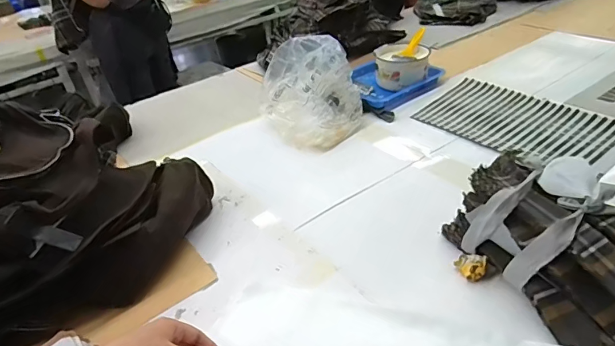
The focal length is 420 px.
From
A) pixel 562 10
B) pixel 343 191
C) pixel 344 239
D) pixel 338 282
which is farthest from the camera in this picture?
pixel 562 10

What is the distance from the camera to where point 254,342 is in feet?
1.761

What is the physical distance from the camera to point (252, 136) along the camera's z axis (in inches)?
37.48

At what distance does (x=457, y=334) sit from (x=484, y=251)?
0.132 m

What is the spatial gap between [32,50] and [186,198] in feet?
5.214

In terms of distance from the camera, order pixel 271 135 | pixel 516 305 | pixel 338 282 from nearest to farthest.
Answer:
pixel 516 305 < pixel 338 282 < pixel 271 135

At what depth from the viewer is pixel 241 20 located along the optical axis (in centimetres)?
244.0

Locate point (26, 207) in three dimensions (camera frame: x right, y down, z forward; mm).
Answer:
(-374, 45, 557)

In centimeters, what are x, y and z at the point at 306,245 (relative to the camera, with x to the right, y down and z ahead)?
(-0.2, 11.6, 67.1)

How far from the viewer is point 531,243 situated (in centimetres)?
53.5

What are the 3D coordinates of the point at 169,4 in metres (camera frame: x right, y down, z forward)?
(-0.766, -0.939, 2.333)

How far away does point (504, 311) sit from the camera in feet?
1.744

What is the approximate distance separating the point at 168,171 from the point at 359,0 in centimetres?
83.2

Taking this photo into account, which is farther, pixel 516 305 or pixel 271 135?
pixel 271 135

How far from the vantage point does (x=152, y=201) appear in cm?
68.4

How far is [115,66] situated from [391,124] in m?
1.514

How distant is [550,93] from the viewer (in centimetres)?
101.5

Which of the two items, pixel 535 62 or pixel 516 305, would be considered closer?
pixel 516 305

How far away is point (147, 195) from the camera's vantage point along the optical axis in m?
0.691

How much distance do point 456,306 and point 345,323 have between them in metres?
0.147

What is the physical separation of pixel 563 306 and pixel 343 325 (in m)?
0.267

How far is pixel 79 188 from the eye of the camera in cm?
62.8

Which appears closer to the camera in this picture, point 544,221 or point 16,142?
point 544,221
